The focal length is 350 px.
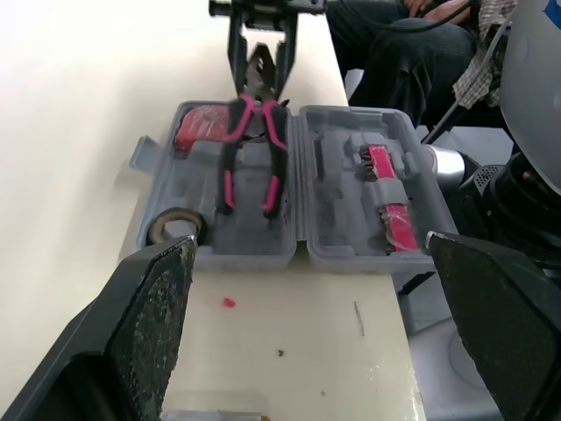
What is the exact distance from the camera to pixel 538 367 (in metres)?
0.061

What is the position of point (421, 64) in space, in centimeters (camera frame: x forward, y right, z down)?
(74.3, 28.8, -31.5)

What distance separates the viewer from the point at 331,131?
354mm

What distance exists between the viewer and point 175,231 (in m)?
0.257

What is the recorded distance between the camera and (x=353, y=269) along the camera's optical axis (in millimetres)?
249

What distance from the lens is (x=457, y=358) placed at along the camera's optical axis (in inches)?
12.03

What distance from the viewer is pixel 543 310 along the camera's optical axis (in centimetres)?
6.0

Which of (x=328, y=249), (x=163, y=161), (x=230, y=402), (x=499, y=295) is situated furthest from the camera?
(x=163, y=161)

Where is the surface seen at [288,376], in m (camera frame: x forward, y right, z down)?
(0.208, 0.002, 0.098)

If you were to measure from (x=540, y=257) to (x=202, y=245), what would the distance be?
310mm

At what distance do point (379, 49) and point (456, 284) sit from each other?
776 millimetres

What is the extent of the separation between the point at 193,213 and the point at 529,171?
31.0cm

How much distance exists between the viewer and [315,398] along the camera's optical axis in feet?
0.659

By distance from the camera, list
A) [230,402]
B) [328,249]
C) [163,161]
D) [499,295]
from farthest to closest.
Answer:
[163,161]
[328,249]
[230,402]
[499,295]

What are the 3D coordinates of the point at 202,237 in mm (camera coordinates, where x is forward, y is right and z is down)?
(255, -61, 18)

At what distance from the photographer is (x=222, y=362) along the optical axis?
0.209 metres

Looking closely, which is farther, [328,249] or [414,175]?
[414,175]

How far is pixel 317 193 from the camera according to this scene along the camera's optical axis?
0.294 metres

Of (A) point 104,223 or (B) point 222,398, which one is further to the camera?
(A) point 104,223

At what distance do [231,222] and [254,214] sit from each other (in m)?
0.019

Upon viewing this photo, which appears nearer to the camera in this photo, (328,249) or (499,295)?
(499,295)

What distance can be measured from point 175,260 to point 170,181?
22.2 centimetres

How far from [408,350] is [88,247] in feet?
0.778
